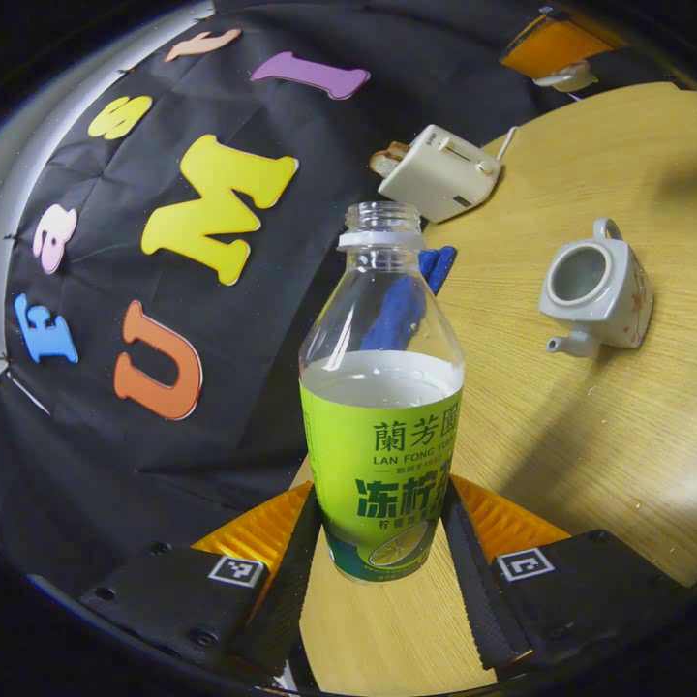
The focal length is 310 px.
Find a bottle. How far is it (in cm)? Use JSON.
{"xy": [381, 366], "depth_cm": 9.2}
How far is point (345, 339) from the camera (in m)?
0.095
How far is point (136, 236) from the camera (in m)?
0.509
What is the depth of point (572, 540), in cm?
6.5
